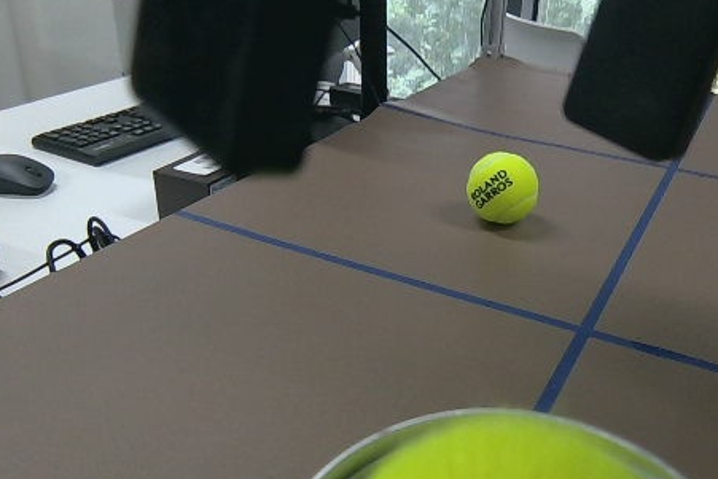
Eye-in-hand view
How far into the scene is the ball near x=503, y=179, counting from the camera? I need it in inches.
26.9 in.
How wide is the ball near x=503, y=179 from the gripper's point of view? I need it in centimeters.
6.8 cm.
